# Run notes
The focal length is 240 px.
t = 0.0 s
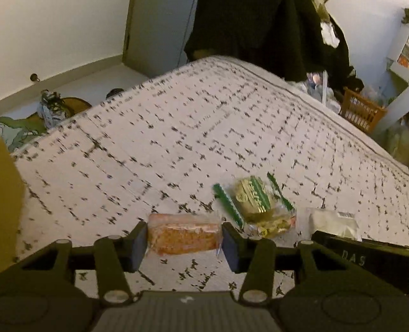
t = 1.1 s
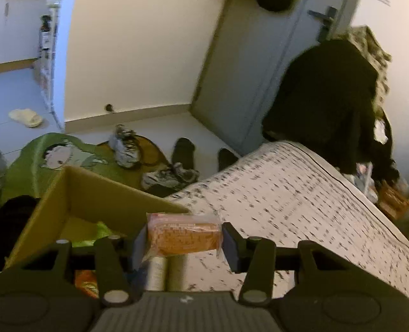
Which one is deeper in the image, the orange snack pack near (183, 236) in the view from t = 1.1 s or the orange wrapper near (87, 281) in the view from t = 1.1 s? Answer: The orange wrapper
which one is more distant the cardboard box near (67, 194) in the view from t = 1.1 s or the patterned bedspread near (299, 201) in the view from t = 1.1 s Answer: The patterned bedspread
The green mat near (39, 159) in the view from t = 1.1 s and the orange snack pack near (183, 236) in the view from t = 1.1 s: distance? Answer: 1062 mm
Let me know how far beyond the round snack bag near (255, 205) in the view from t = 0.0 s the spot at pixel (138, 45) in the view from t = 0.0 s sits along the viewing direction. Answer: 1060 mm
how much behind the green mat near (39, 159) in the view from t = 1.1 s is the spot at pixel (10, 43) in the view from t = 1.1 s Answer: 402 mm
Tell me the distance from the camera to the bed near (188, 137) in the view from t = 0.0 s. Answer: 319 mm
